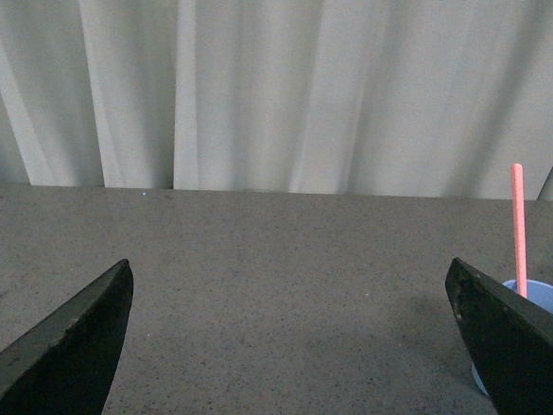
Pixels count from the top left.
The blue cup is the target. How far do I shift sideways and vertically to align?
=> right: 0.257 m and down: 0.180 m
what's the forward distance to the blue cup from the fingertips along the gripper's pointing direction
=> 0.175 m
